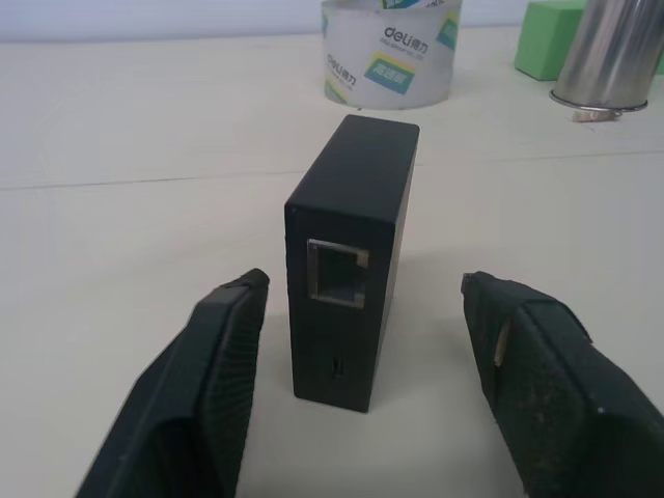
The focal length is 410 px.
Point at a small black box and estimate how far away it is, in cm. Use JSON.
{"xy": [352, 254], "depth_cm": 8.1}
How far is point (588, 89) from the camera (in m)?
0.286
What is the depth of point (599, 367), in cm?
6.1
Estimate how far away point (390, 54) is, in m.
0.274
